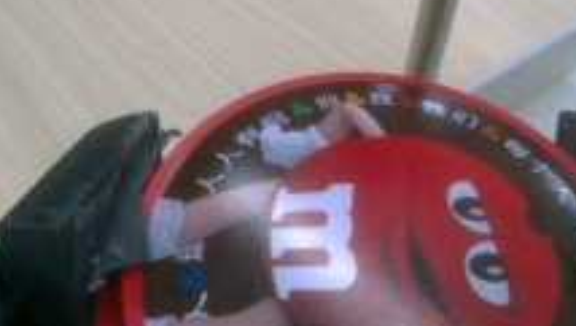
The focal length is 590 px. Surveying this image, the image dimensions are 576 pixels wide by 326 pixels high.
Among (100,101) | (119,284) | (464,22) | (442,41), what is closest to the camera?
(119,284)

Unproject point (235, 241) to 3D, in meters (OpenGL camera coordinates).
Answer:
(-0.007, -0.010, -0.076)

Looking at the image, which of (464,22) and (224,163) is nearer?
(224,163)

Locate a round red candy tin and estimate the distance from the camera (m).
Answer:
(394, 257), 0.076 m

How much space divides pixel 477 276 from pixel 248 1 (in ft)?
1.178

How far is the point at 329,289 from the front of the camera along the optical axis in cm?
7.3

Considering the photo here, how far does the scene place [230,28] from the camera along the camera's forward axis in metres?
0.387

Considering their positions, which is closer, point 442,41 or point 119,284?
point 119,284

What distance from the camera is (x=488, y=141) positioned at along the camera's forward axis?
0.088 m

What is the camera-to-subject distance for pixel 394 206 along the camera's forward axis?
80 mm

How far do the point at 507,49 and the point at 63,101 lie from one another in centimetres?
28.4

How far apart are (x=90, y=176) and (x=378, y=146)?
4.0cm

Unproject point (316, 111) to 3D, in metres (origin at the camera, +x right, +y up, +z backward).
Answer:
(0.004, 0.008, -0.089)

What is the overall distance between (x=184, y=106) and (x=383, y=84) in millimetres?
259

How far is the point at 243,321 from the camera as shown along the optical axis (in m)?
0.070

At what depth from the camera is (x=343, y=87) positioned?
0.302ft

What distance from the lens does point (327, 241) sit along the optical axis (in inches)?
3.02

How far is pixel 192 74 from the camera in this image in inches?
14.09
